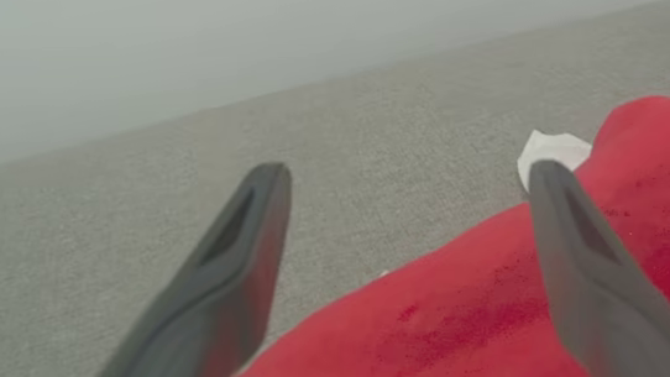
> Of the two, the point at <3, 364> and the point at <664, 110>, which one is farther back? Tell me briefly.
The farther one is the point at <3, 364>.
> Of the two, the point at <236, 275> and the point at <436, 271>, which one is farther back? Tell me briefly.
The farther one is the point at <436, 271>.
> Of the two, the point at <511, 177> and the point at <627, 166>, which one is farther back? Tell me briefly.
The farther one is the point at <511, 177>.
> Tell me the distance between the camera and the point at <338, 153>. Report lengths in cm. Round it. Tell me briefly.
Close to 36 cm.
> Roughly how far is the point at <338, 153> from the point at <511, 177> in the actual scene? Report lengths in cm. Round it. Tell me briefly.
Best guess: 10 cm.
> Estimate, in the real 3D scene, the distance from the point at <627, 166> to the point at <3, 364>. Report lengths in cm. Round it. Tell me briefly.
Approximately 27 cm.
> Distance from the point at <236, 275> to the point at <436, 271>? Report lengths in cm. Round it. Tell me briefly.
It comes to 13 cm.
